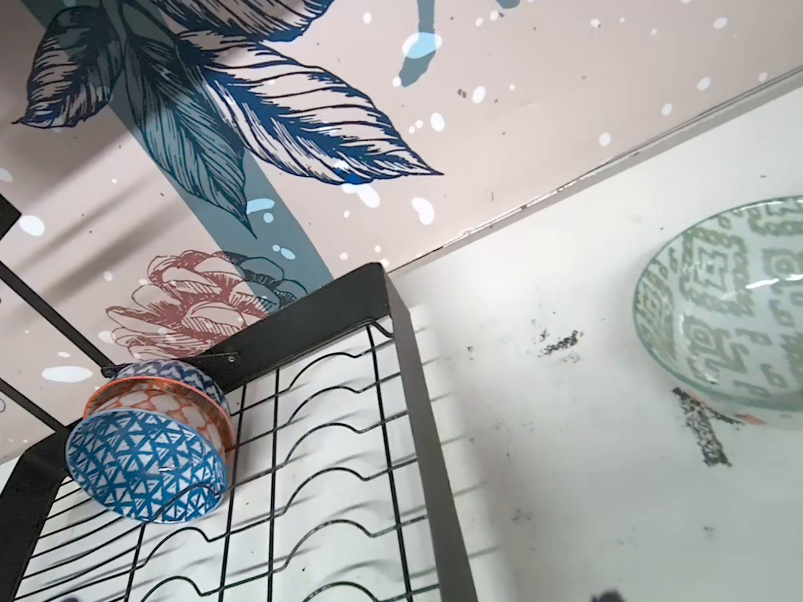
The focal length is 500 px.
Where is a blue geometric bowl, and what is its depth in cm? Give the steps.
Position in the image: (142, 461)
Edges: (70, 434), (221, 498)
Size in pixels = √((221 − 70)² + (498 − 434)²) = 164 px
True size ≈ 11.7 cm
Distance from the camera = focal length × true size / size in pixels = 500 × 11.7 / 164 = 35.7 cm
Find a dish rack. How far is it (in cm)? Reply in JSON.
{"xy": [314, 580], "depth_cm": 30.1}
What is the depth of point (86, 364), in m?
0.621
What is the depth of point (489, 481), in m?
0.299
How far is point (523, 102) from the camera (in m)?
0.422
